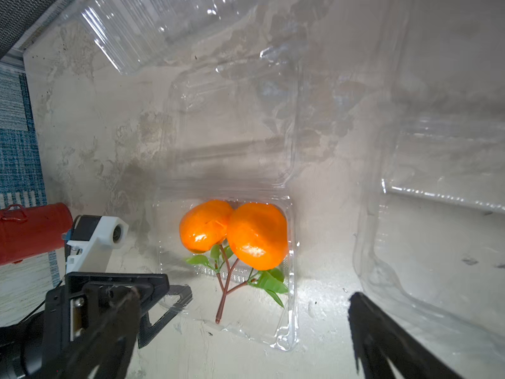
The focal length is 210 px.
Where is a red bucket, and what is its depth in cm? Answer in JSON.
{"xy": [26, 231], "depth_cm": 38.8}
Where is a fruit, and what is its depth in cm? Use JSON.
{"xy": [257, 229], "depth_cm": 19.6}
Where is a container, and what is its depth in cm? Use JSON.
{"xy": [230, 141], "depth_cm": 25.9}
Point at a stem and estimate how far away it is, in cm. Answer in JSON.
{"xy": [219, 312], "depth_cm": 29.1}
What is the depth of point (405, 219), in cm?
18.5
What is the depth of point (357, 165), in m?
0.199
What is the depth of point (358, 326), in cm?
8.9
